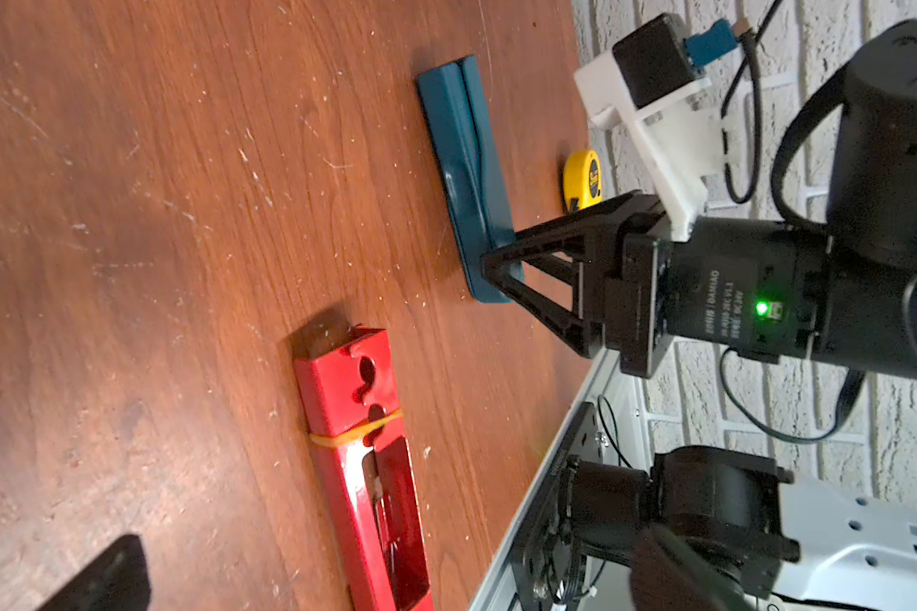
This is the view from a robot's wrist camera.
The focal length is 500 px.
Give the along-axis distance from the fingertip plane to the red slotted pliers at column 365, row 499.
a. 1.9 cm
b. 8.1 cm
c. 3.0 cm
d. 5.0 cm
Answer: b
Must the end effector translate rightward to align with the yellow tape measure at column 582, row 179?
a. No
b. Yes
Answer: b
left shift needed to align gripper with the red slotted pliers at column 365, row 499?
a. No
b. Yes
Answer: b
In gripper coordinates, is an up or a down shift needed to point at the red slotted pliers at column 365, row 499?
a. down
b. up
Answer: a
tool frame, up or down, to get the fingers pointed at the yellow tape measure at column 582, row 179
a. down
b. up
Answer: a
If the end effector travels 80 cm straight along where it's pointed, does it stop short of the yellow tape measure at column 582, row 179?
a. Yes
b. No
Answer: b
